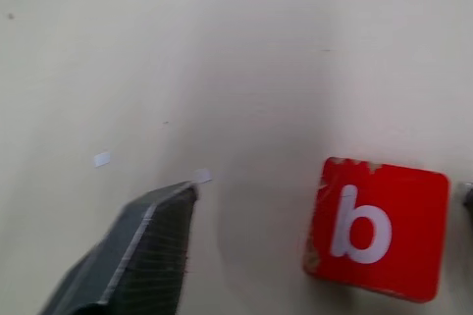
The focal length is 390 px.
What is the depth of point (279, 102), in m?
0.116
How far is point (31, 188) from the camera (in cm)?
12.2
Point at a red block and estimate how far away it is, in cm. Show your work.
Position in the image: (379, 218)
Endpoints: (313, 216), (443, 240)
Apparent span = √((443 − 313)² + (240 − 216)²) = 132 px
Physical span ≈ 3.0 cm
Depth = focal length × physical span / apparent span = 390 × 3.0 / 132 = 8.9 cm
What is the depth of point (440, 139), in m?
0.104
